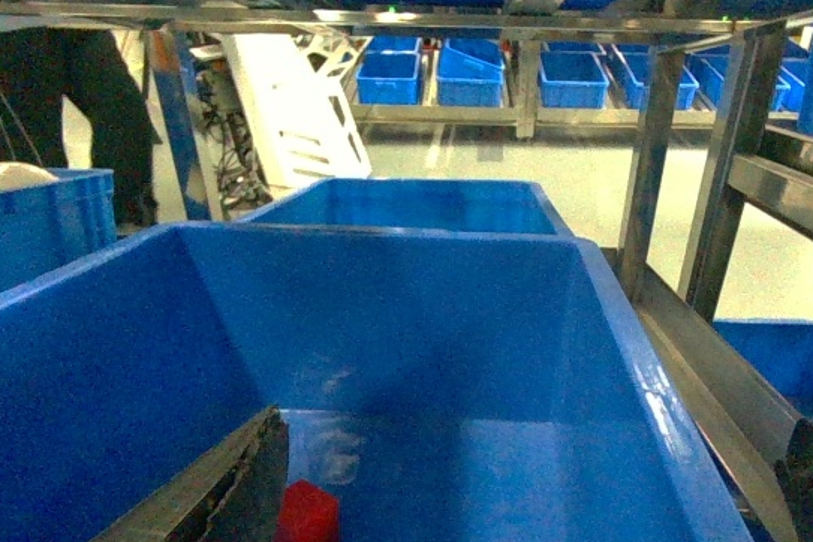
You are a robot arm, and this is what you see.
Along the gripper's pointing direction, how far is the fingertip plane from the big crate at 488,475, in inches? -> 10.2 inches
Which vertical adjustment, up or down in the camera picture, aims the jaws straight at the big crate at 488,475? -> down
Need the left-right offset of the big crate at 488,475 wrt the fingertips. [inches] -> left 0.3 inches
